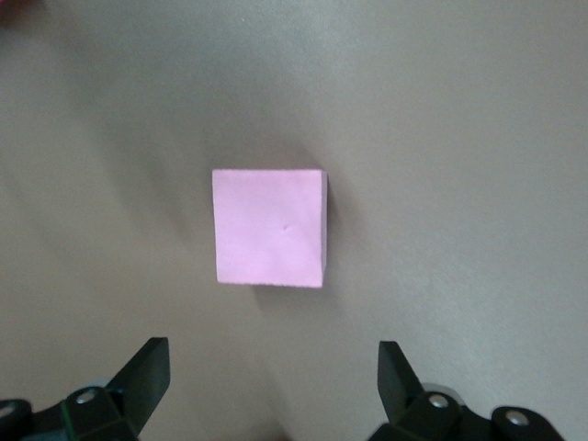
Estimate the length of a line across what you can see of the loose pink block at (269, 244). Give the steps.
True span ≈ 6.2 cm
Opposite edges: (269, 170), (269, 285)
Apparent span = 285 − 170 = 115 px
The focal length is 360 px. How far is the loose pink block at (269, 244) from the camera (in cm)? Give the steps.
Distance = focal length × true span / apparent span = 360 × 6.2 / 115 = 19.4 cm
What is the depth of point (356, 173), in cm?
24.0
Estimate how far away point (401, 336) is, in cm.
25.1
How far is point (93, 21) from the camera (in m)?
0.248
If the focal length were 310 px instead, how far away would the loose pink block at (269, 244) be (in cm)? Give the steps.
Distance = focal length × true span / apparent span = 310 × 6.2 / 115 = 16.7 cm
